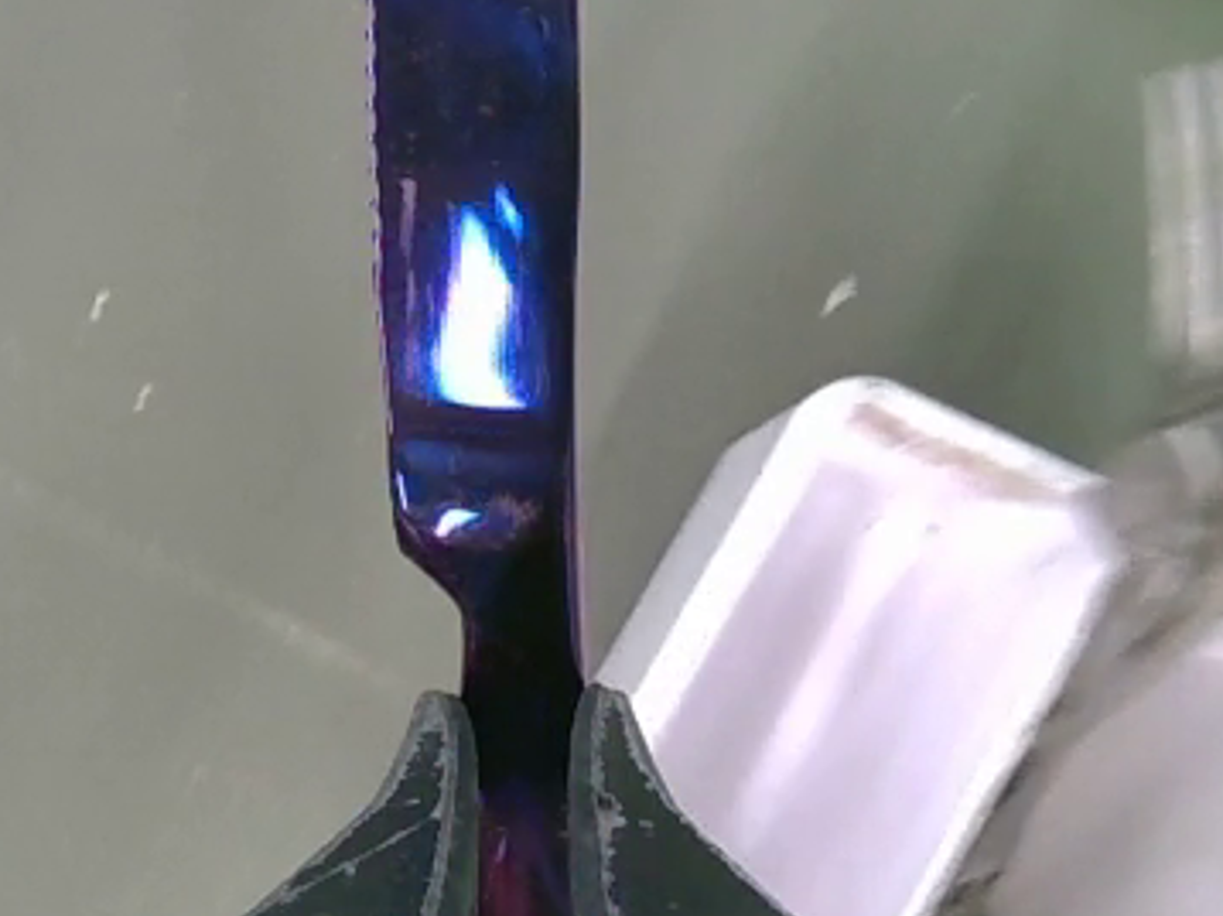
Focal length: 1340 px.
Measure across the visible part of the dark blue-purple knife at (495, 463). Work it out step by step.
Actual span ≈ 1.8 cm
Edges: (391, 466), (572, 462)
Apparent span = √((572 − 391)² + (466 − 462)²) = 181 px
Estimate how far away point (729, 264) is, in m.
0.287
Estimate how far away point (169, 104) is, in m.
0.279
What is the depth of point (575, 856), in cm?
9.8
